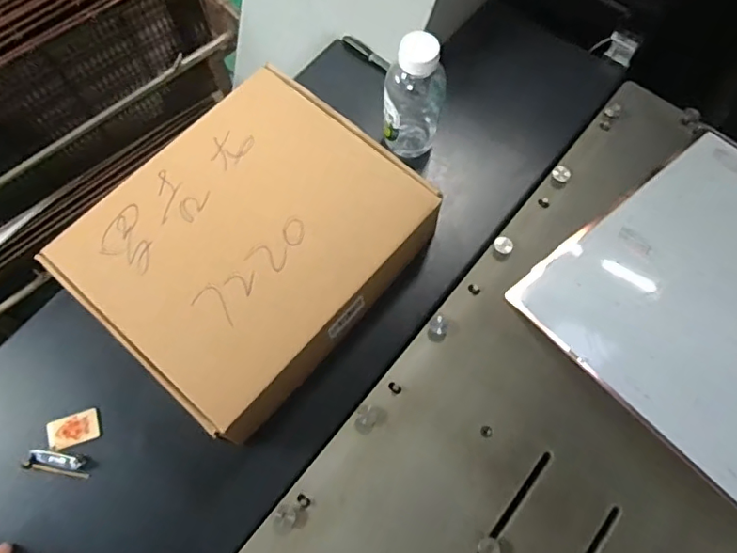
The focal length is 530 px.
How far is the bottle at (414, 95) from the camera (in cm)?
59.3
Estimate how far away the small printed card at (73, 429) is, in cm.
54.1
